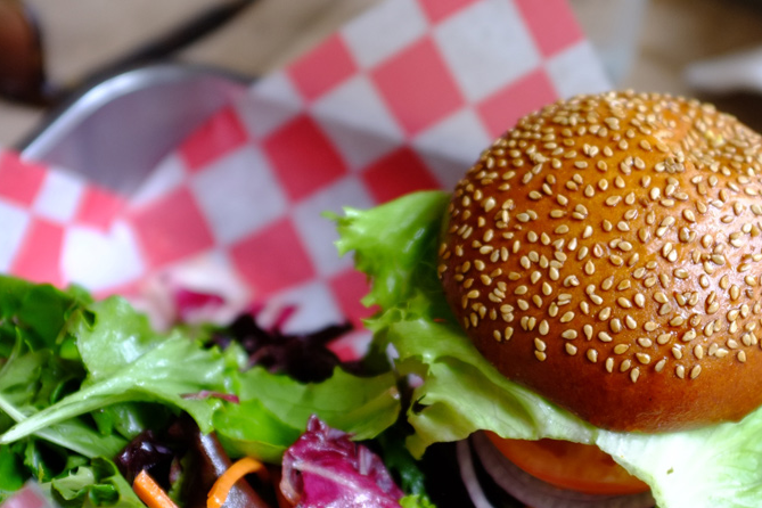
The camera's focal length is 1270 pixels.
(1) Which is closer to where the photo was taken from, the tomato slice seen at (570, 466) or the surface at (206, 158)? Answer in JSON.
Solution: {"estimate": "tomato slice seen at (570, 466)"}
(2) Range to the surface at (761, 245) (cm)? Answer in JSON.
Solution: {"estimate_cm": 30.9}
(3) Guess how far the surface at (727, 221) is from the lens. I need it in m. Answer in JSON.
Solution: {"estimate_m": 0.308}
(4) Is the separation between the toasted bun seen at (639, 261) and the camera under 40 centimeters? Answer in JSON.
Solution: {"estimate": true}
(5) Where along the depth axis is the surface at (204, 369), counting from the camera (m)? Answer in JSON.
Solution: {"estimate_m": 0.347}
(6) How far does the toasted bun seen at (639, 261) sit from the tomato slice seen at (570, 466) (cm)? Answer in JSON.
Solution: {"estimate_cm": 6.5}
